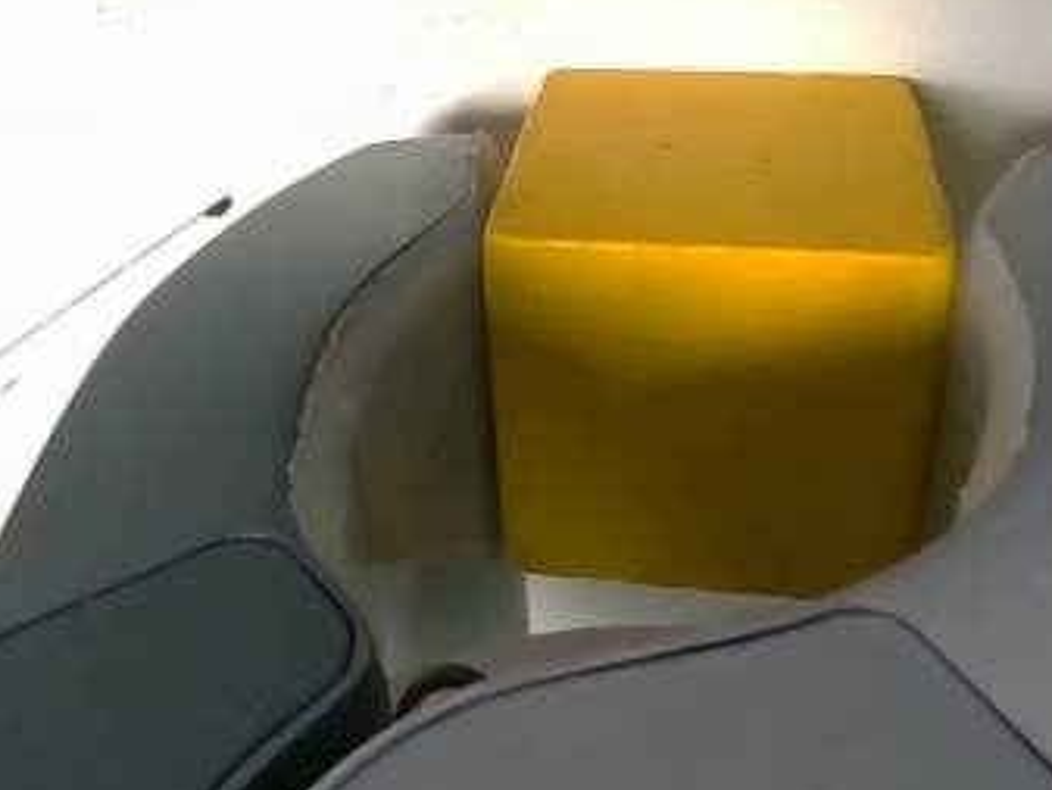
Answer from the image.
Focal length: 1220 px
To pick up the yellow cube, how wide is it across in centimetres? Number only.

3.9

